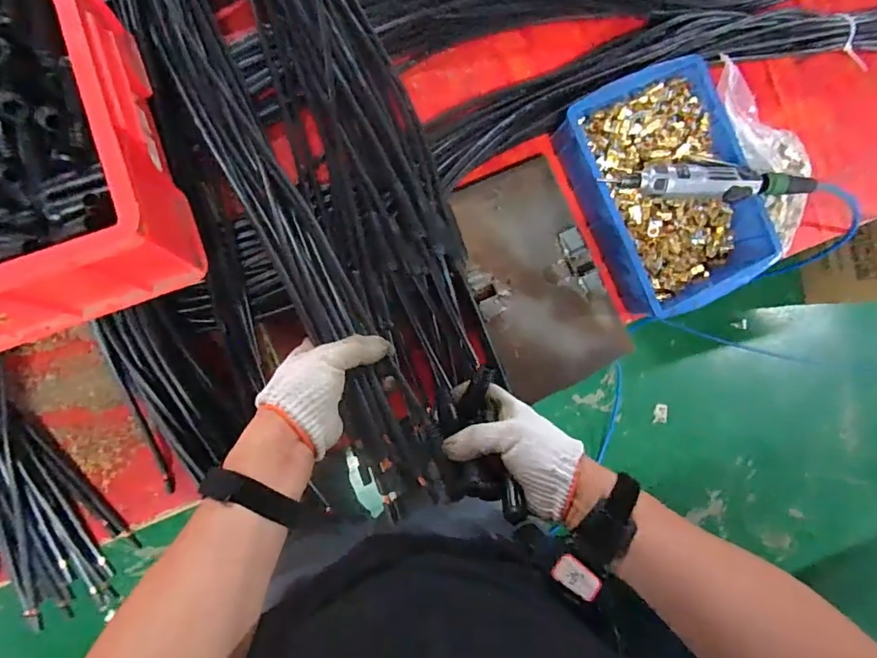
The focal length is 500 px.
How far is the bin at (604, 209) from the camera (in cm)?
66.2
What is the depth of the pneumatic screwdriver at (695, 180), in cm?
63.1
